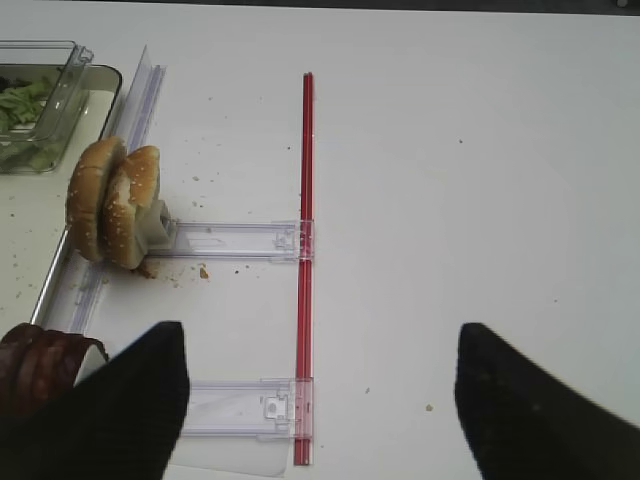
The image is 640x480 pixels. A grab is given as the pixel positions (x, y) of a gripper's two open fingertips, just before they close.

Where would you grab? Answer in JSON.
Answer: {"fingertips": [[63, 201], [170, 191]]}

